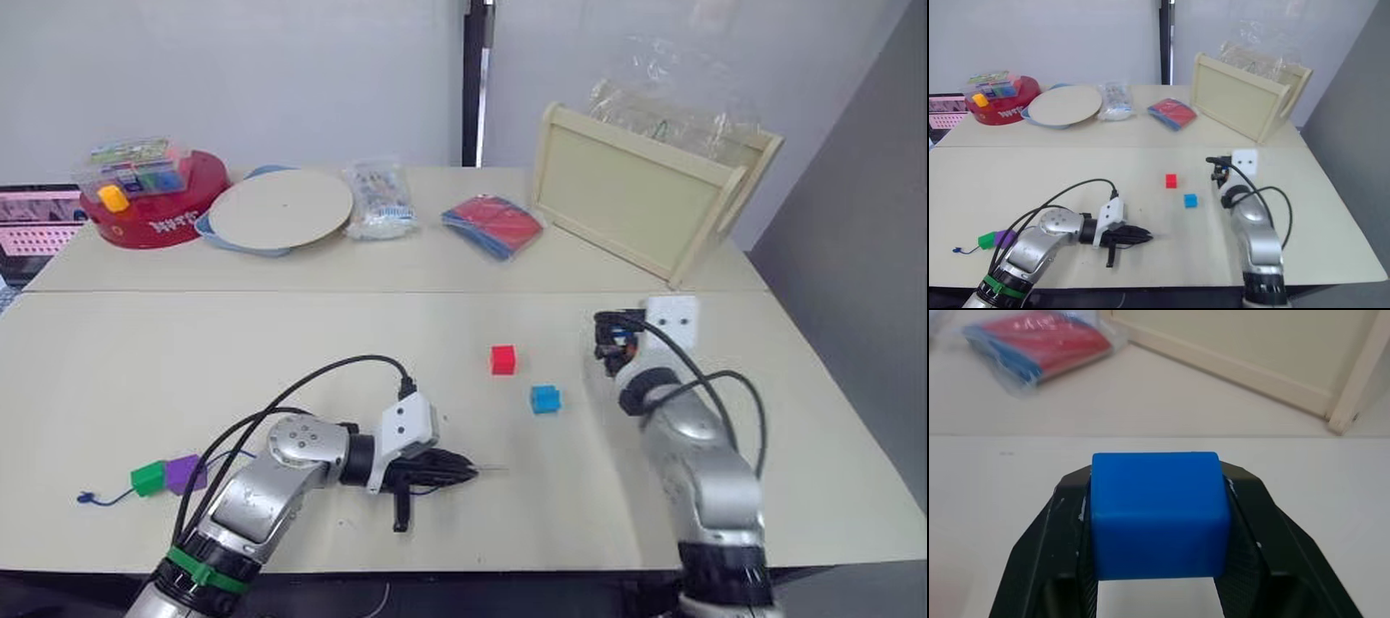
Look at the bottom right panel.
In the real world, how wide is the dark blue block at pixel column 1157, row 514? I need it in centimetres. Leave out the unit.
2.8
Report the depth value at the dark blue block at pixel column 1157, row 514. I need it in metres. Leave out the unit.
0.067
